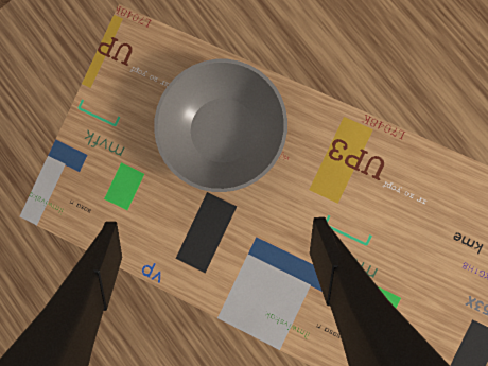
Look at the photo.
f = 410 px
which way to nudge the arm for pixel (244, 285), left or right -> right
Side of pixel (465, 190) with respect to the end effector: left or right? -> right
What's the lateral misalignment of the bowl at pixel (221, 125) relative to the jaws in millimeters? -> right by 7 millimetres
tool tip to pixel (51, 179), distance please
(in millimeters) -> 254 millimetres
Tell me the distance from the viewpoint to the bowl. (in millimeters) -> 367 millimetres
How far does the camera sit from pixel (244, 285) in millimeters? -> 365 millimetres
